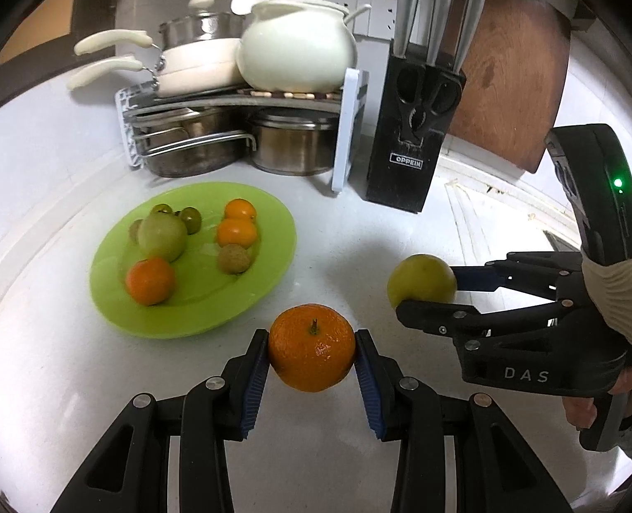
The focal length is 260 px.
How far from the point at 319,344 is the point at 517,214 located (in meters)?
0.53

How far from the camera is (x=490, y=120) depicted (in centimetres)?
32.0

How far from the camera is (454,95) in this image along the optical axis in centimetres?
19.6

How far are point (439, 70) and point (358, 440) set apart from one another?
12.81 inches

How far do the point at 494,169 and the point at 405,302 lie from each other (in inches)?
17.45

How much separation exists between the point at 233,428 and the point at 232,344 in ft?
0.40

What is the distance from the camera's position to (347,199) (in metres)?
0.33

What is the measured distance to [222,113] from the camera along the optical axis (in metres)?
0.32

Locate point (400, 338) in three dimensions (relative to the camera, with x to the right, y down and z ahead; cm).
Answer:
(6.8, 6.5, 18.8)

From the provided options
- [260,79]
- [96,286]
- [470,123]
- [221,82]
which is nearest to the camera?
[96,286]

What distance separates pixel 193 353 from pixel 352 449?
130 millimetres

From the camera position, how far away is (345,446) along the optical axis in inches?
4.94

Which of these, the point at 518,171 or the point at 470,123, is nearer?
the point at 470,123

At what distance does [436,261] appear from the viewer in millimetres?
156

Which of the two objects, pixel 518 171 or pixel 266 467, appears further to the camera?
pixel 518 171

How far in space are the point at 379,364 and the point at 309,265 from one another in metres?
0.16

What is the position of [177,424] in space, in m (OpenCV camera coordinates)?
(-0.043, 0.052, 0.058)

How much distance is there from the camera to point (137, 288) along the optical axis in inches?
6.25

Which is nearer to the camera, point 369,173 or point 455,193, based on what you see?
point 369,173

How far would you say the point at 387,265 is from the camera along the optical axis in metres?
0.25

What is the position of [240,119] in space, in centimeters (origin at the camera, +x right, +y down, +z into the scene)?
(-11.8, -22.0, 35.2)

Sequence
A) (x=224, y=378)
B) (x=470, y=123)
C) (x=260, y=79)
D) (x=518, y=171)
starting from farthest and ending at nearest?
(x=518, y=171) → (x=470, y=123) → (x=260, y=79) → (x=224, y=378)

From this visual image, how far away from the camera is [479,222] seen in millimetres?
341
